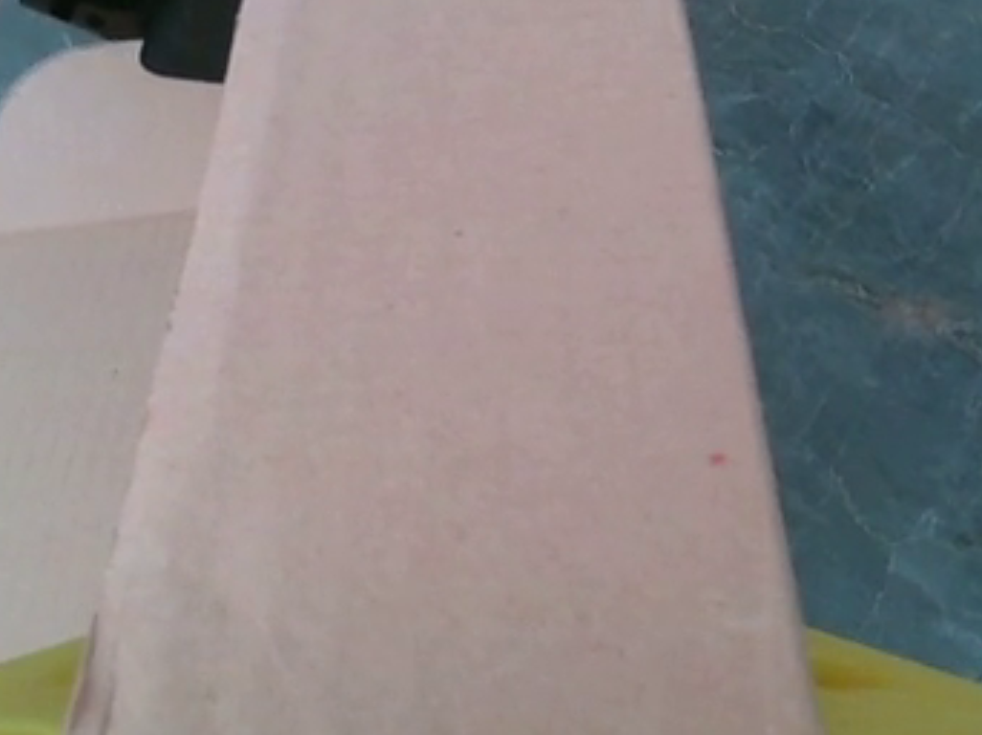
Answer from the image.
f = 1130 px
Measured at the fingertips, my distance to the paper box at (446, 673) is 4 cm.
